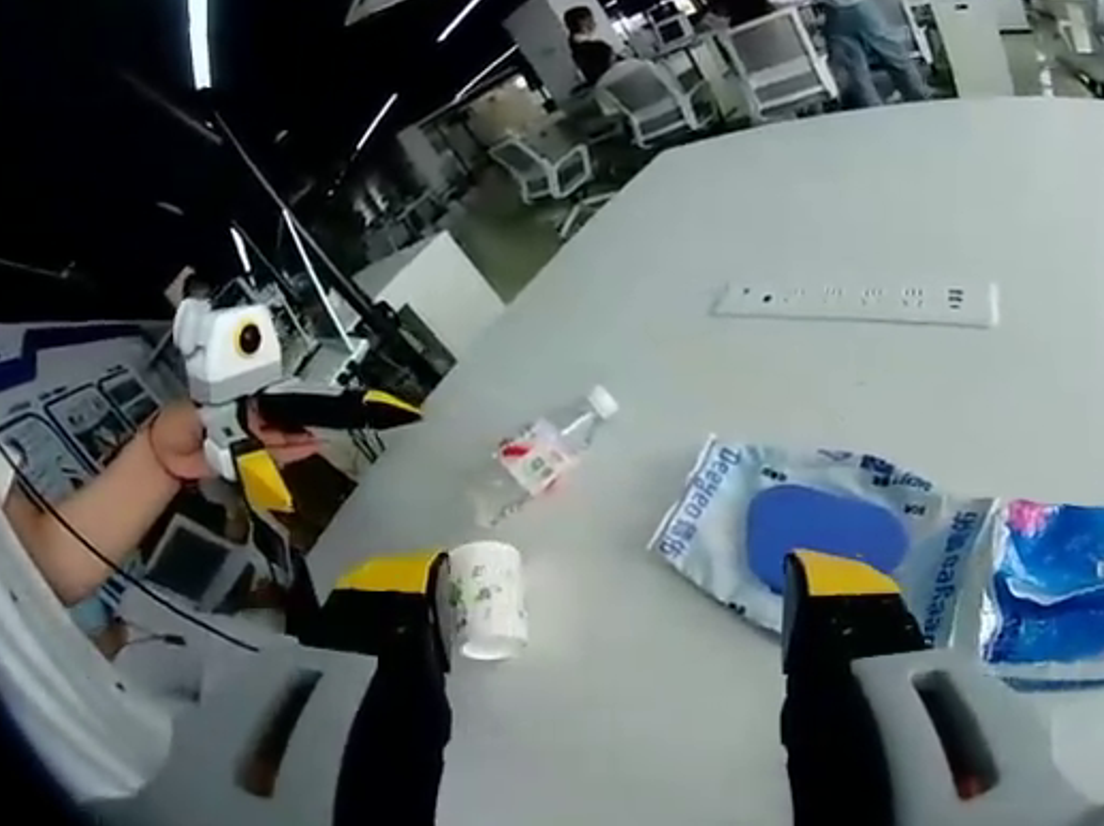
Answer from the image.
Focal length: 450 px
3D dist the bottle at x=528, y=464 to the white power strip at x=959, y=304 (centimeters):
41.1
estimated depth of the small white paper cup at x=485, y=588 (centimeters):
29.5
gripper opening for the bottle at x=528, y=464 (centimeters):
5.8
